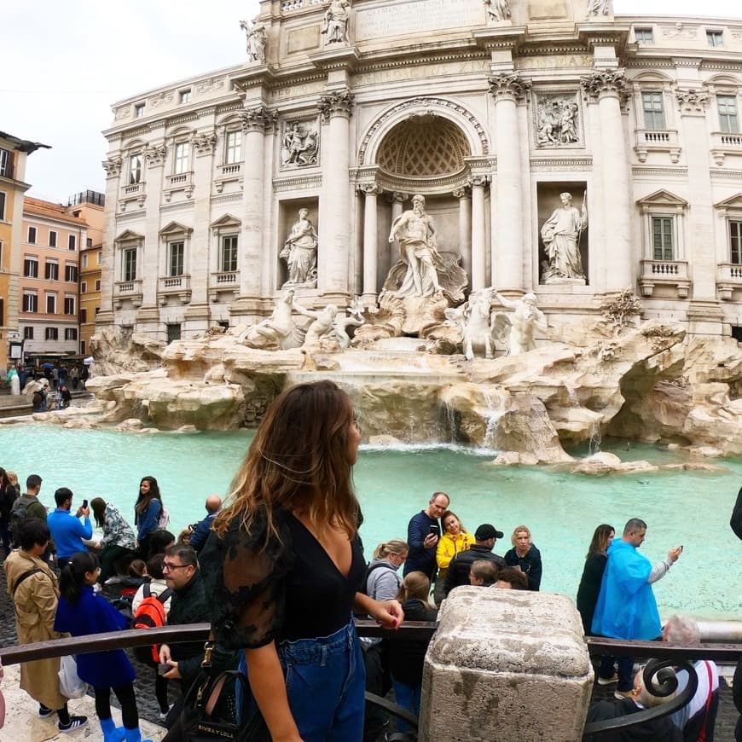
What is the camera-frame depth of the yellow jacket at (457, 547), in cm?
409.0
